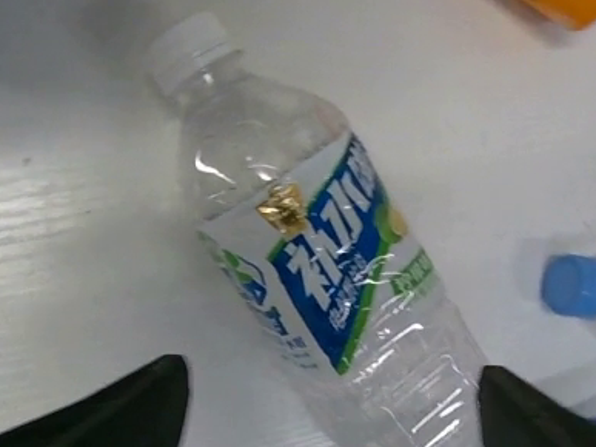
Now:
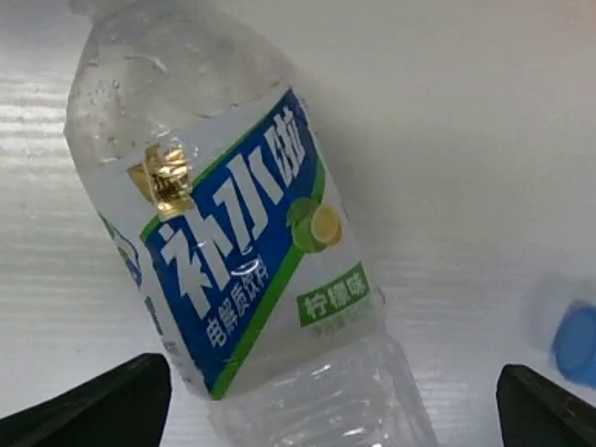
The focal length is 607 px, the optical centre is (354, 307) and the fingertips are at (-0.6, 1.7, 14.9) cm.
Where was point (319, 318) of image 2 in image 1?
[408, 291]
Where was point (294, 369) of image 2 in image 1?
[396, 335]
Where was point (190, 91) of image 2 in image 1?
[290, 141]
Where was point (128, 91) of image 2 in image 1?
[245, 149]
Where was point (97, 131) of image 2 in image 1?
[221, 184]
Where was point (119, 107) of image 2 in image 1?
[239, 162]
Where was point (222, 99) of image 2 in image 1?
[312, 143]
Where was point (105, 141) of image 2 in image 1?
[229, 190]
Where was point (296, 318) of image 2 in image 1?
[392, 295]
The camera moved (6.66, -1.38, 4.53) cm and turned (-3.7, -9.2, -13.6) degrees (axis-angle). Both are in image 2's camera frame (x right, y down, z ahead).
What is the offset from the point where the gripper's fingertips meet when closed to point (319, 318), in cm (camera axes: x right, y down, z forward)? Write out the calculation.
Match in image 1: (408, 291)
Lens distortion: small
Without the rotation = (408, 291) rotated by (3.7, 9.2, 13.6) degrees = (515, 276)
Disparity in x = 515 - 319 = 196 px
Pixels from centre = 515 - 354 = 161 px
Depth = (focal length * move right - pixels from centre * move ahead) / disparity = (607 * 6.66 - 161 * 4.53) / 196 = (4042.62 - 729.33) / 196 = 3313.29 / 196 = 16.9 cm
Right of the camera = (x - centre x) * depth / focal length = (319 - 354) * 16.9 / 607 = -1.0 cm
Down from the camera = (y - centre y) * depth / focal length = (318 - 307) * 16.9 / 607 = 0.3 cm
From the fingertips = (right, down, depth) - fingertips = (-1.0, 0.3, 16.9) - (-0.6, 1.7, 14.9) = (-0.4, -1.4, 2.0) cm
Would closing now pinch that exact spot? no
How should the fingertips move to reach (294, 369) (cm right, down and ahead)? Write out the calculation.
Match in image 1: (396, 335)
Lens distortion: small
Without the rotation = (396, 335) rotated by (3.7, 9.2, 13.6) degrees = (492, 317)
Disparity in x = 492 - 294 = 198 px
Pixels from centre = 492 - 354 = 138 px
Depth = (focal length * move right - pixels from centre * move ahead) / disparity = (607 * 6.66 - 138 * 4.53) / 198 = (4042.62 - 625.14) / 198 = 3417.48 / 198 = 17.3 cm
Right of the camera = (x - centre x) * depth / focal length = (294 - 354) * 17.3 / 607 = -1.7 cm
Down from the camera = (y - centre y) * depth / focal length = (369 - 307) * 17.3 / 607 = 1.8 cm
From the fingertips = (right, down, depth) - fingertips = (-1.7, 1.8, 17.3) - (-0.6, 1.7, 14.9) = (-1.1, 0.1, 2.4) cm
Would closing now pinch that exact spot? no
